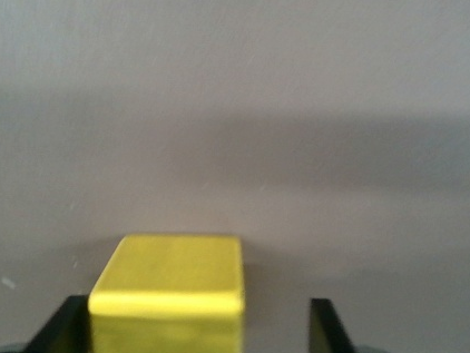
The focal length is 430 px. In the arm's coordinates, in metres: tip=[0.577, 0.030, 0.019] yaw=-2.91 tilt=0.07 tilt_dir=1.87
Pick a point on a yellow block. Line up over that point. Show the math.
Yellow block: at (168, 324)
Where the gripper would land: (202, 314)
Gap right in the picture ≈ -0.009 m
Gap up in the picture ≈ 0.013 m (as if seen from straight overhead; perspective puts the point's pixel below the landing spot)
Picture right, in the arm's axes = (cos(yaw), sin(yaw)) = (cos(-2.91), sin(-2.91)) = (-0.973, -0.230)
Picture up, in the arm's axes = (-sin(yaw), cos(yaw)) = (0.230, -0.973)
Move = gap right · picture right + gap up · picture up = -0.009 · (-0.973, -0.230) + 0.013 · (0.230, -0.973) = (0.012, -0.011) m
Goal = tip + move = (0.577, 0.030) + (0.012, -0.011) = (0.589, 0.019) m
Distance to move = √(0.012² + (-0.011)²) = 0.016 m
Already lined up (within 0.02 m)? 0.016 < 0.02, so yes
